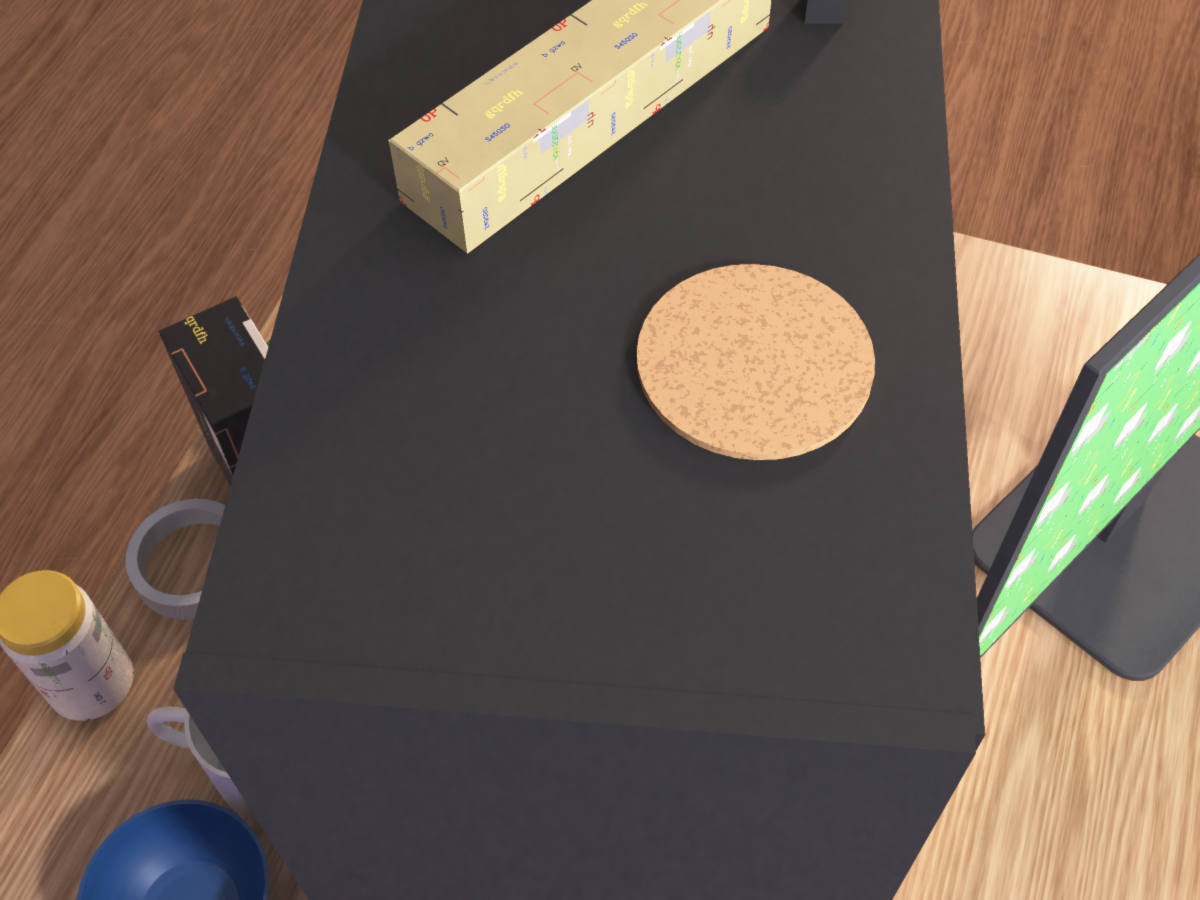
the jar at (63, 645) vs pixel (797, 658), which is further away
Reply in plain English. The jar at (63, 645) is the more distant one.
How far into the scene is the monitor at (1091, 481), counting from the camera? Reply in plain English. That's 30.7 inches.
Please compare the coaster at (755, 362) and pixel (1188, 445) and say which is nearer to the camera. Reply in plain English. That would be the coaster at (755, 362).
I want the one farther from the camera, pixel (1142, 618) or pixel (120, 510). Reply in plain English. The more distant is pixel (120, 510).
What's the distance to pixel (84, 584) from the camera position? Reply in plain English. Close to 81.4 inches.
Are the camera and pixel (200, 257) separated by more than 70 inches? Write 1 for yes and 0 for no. 1
